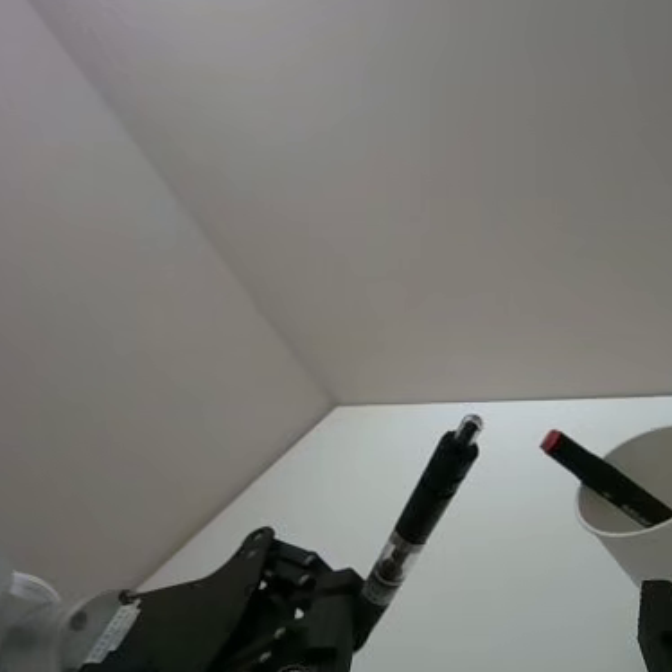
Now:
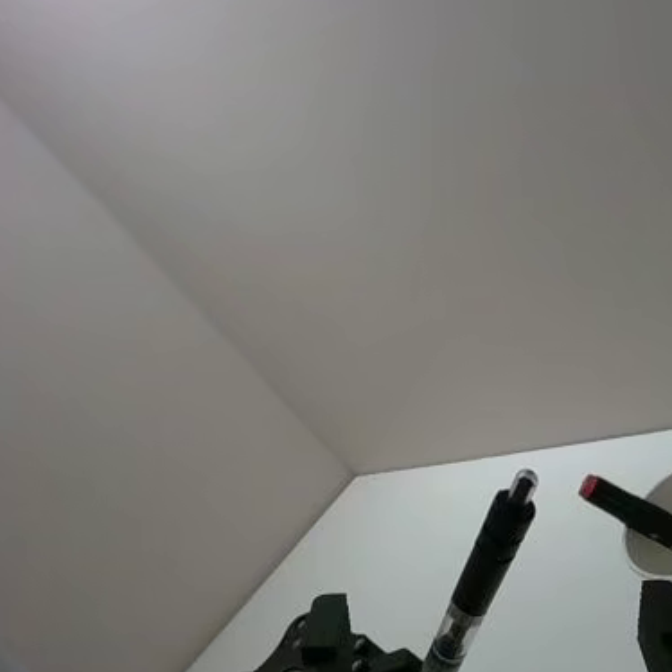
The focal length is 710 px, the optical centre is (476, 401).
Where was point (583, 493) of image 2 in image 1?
[544, 446]
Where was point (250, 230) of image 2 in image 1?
[253, 147]
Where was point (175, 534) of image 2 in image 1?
[151, 441]
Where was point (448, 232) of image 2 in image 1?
[449, 174]
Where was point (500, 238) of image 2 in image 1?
[500, 186]
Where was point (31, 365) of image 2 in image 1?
[20, 257]
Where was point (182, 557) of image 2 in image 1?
[156, 464]
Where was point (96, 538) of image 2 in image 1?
[73, 435]
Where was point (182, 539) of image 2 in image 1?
[158, 447]
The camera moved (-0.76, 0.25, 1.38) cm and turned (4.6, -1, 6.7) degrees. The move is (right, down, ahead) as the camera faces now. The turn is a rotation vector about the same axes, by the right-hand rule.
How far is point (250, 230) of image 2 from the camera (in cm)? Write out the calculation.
Same point in image 1: (253, 147)
Lens distortion: small
Corrected for the turn = (253, 147) rotated by (-4.6, 1, -6.7) degrees = (248, 237)
Shift in y = 237 − 230 = 7 px, too small to triangulate
Estimated depth ≈ 79.9 cm
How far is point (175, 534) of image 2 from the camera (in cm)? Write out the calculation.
Same point in image 1: (151, 441)
Lens distortion: small
Corrected for the turn = (151, 441) rotated by (-4.6, 1, -6.7) degrees = (173, 535)
Shift in x = 173 − 175 = -2 px, too small to triangulate
Estimated depth ≈ 91.9 cm
